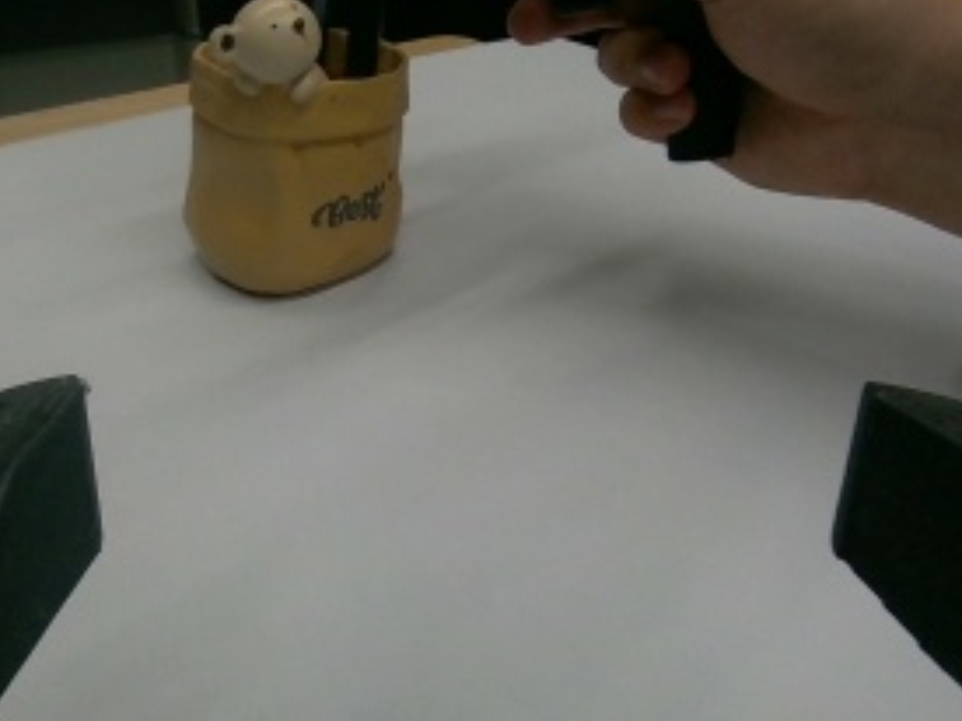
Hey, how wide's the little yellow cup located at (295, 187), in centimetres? Approximately 7.2 cm.
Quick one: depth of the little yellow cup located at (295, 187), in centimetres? Approximately 25.6 cm.
